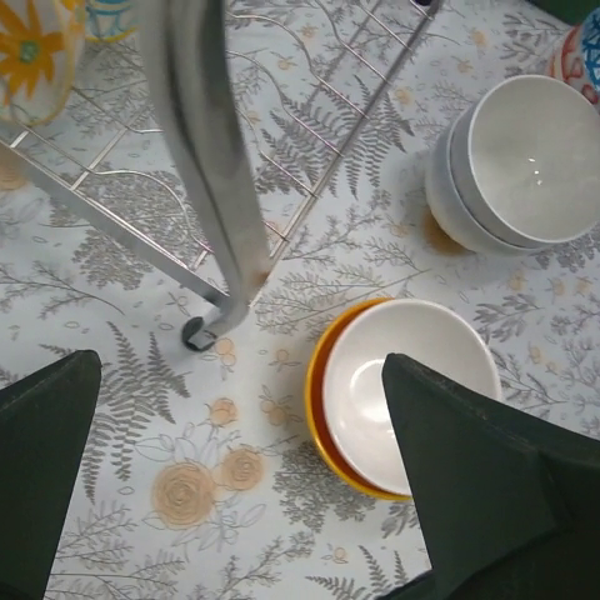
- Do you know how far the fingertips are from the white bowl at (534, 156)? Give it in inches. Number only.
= 13.3
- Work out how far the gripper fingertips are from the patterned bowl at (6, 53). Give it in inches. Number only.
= 10.1
